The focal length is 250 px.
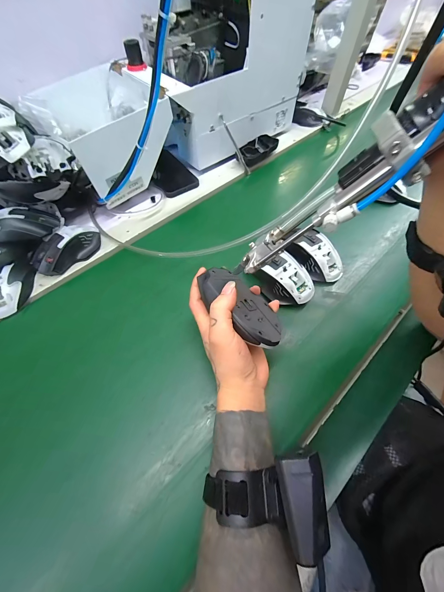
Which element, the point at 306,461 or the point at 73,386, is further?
the point at 73,386

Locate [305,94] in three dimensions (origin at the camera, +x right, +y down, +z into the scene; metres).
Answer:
(0.255, -0.620, 0.756)

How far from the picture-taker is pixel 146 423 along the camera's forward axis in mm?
297

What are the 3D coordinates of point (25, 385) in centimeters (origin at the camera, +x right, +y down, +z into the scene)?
(-25.1, 11.4, 31.5)

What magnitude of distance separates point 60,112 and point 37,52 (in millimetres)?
94

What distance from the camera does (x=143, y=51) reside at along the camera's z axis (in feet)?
1.562

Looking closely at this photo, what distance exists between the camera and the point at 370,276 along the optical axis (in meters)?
0.409

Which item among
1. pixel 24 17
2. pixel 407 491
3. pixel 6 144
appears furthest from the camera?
pixel 24 17

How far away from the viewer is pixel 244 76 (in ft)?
1.489

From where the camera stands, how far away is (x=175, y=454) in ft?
0.922

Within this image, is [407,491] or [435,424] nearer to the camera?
[407,491]

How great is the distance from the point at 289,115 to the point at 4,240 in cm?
64.9

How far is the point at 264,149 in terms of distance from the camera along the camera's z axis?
573 millimetres

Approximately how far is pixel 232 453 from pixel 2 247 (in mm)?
432

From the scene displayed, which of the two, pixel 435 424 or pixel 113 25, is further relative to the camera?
pixel 113 25

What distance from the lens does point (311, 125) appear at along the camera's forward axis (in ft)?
2.115

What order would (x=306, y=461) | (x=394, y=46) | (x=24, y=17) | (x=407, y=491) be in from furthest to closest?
(x=394, y=46), (x=24, y=17), (x=407, y=491), (x=306, y=461)

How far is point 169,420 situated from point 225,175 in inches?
19.39

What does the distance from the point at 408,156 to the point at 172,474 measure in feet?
1.128

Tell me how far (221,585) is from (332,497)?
139mm

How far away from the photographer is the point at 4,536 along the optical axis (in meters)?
0.250

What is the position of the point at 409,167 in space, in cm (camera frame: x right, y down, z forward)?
(10.7, -7.3, 14.0)

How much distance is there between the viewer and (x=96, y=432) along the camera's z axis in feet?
0.964
